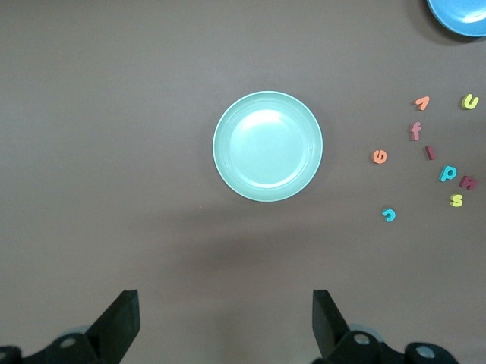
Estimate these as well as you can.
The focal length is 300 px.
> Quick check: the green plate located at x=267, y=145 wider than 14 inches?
nope
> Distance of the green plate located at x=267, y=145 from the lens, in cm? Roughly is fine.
~54 centimeters
